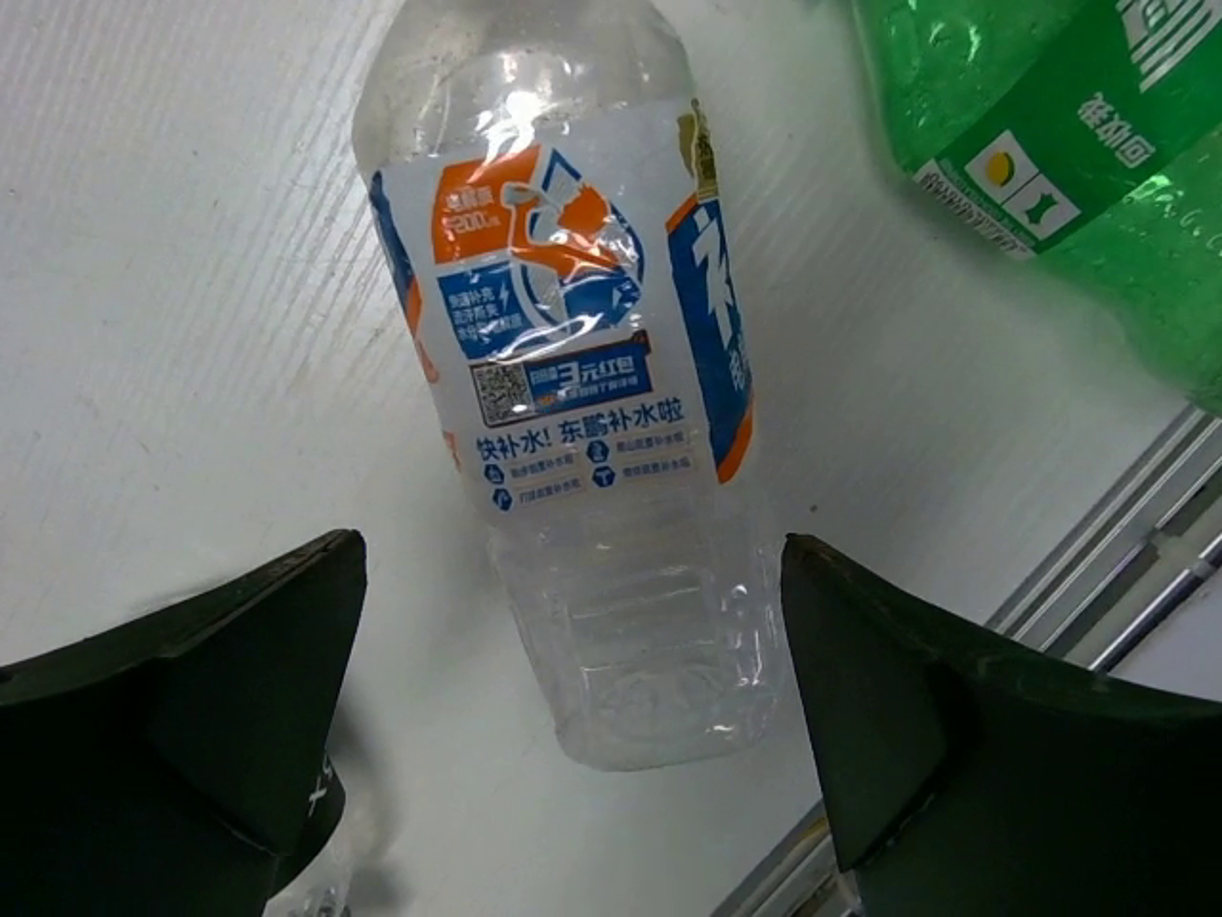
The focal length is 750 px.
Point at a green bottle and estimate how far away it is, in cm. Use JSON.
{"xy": [1058, 123], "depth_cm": 13.7}
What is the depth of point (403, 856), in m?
0.259
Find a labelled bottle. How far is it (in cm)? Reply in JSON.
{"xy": [531, 144], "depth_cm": 12.5}
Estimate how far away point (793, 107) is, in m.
0.180
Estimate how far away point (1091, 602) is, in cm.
22.5
